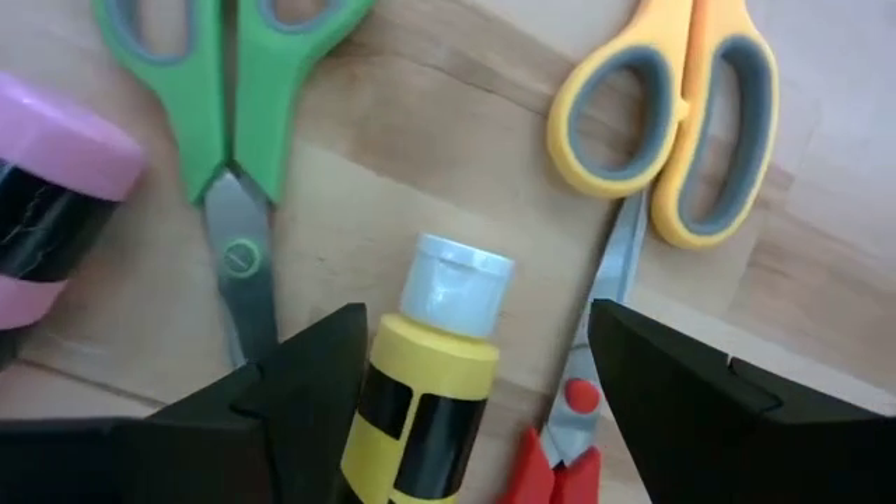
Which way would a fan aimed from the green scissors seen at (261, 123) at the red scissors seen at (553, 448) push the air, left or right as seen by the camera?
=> right
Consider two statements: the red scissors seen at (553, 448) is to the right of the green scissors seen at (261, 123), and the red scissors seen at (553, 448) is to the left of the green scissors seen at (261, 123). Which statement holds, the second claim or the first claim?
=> the first claim
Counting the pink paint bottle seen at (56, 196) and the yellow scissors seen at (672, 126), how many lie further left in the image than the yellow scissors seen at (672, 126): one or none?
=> one
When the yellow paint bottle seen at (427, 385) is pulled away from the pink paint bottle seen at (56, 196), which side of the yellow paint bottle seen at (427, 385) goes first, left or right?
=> right
